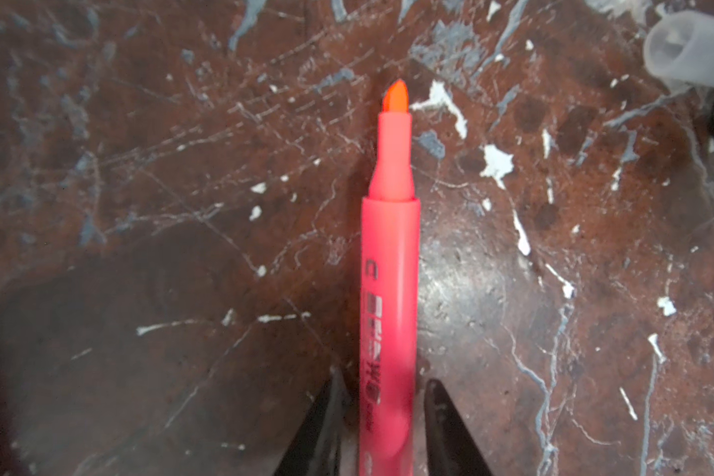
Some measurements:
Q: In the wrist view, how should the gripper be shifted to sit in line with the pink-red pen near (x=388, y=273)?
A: right: 0.2 cm / up: 3.8 cm
